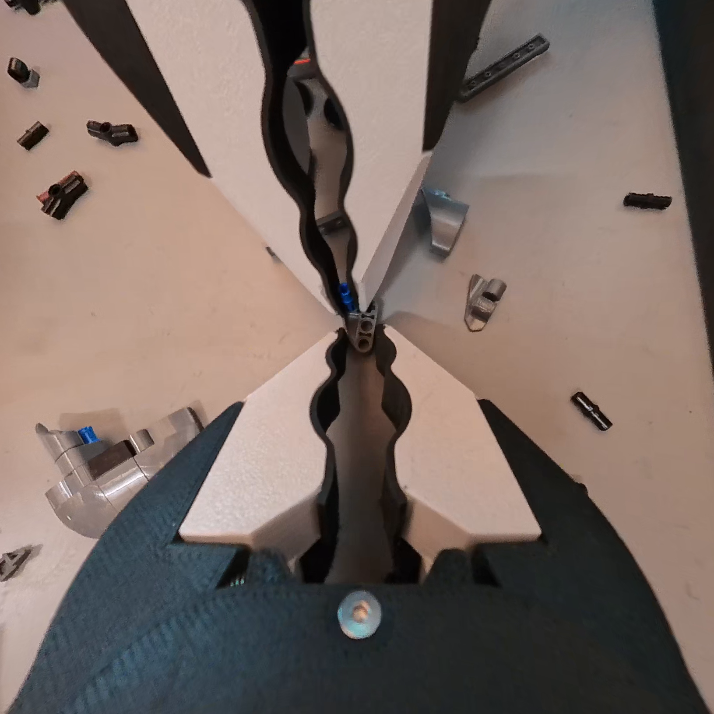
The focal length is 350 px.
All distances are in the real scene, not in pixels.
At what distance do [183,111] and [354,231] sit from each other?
2.05 inches

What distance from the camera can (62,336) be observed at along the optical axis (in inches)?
6.86

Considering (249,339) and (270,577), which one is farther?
(249,339)

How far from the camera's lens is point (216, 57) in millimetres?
82

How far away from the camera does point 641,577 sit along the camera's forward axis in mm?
55

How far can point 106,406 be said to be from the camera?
6.46 inches

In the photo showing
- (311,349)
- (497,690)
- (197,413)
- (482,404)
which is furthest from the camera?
(197,413)

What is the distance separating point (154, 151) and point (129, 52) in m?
0.127

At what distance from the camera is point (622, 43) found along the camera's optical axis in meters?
0.169

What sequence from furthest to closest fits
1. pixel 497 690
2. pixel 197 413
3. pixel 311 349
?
pixel 197 413, pixel 311 349, pixel 497 690

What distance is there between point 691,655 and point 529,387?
0.343 feet

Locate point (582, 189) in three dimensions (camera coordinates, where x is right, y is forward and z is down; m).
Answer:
(0.100, 0.157, -0.073)

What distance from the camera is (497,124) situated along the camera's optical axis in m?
0.169

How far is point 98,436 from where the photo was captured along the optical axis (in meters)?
0.161

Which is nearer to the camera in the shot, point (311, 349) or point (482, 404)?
point (482, 404)

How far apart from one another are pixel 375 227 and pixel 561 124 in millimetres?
123

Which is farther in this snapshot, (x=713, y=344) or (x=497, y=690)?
(x=713, y=344)

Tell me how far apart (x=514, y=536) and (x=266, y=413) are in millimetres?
61

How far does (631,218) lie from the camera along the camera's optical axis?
15.1 cm

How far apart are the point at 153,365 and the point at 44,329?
6.2 cm

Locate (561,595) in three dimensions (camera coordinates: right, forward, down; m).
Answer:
(0.032, 0.053, 0.037)

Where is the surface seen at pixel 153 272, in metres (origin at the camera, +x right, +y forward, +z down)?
(-0.099, 0.175, -0.041)

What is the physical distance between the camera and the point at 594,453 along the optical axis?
13.4cm
